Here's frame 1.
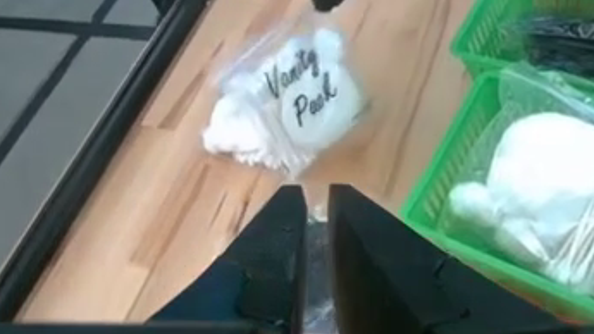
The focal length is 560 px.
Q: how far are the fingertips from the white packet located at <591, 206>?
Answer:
19.6cm
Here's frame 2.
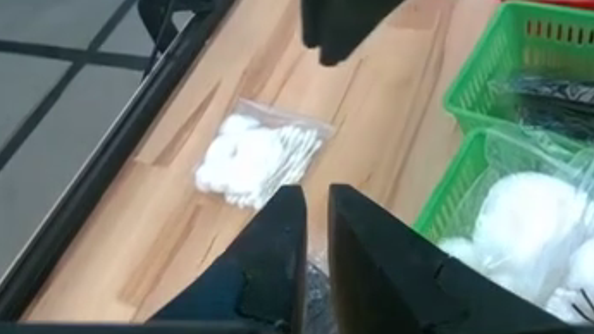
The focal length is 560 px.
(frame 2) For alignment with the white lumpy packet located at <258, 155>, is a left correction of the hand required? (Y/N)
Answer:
Y
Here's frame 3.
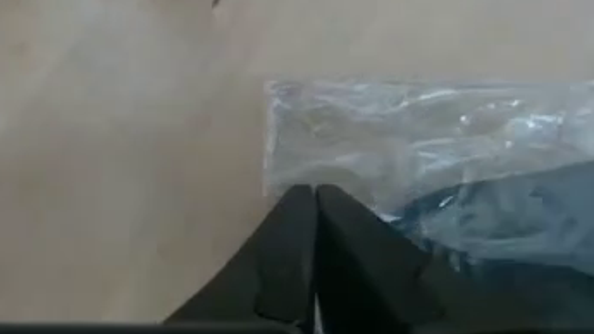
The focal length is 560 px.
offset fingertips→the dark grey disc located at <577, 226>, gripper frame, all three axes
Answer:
right: 5.4cm; down: 0.7cm; forward: 0.4cm
